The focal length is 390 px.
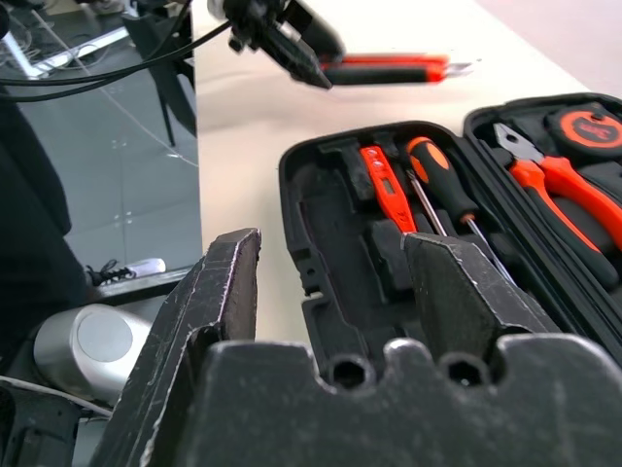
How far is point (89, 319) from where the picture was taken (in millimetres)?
365

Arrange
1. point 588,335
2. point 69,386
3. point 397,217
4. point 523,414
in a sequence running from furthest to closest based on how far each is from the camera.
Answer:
point 69,386, point 397,217, point 588,335, point 523,414

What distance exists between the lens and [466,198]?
0.259 meters

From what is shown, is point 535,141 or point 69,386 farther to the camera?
point 69,386

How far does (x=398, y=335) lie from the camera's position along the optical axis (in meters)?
0.210

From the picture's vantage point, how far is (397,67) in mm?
332

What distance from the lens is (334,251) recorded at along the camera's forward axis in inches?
10.02

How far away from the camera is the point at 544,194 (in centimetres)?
25.2

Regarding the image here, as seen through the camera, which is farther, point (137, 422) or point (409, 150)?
point (409, 150)

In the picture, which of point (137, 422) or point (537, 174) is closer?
point (137, 422)

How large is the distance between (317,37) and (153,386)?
32.9 centimetres

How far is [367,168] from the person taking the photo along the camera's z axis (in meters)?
0.286

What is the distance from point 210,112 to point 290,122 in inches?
3.37

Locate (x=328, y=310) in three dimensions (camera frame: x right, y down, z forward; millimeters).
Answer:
(11, 44, 212)

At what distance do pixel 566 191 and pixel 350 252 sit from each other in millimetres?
152

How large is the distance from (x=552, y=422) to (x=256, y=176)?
0.947ft

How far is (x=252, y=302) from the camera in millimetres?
87

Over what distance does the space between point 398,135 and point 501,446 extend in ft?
0.928

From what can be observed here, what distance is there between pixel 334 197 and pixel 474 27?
351 millimetres

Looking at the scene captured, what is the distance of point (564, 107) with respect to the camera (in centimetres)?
31.6

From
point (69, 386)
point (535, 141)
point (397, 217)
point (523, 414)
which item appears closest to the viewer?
point (523, 414)

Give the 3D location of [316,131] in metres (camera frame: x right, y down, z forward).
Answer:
(0.007, -0.090, 0.352)

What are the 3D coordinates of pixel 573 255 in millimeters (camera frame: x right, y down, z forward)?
(151, 14, 219)
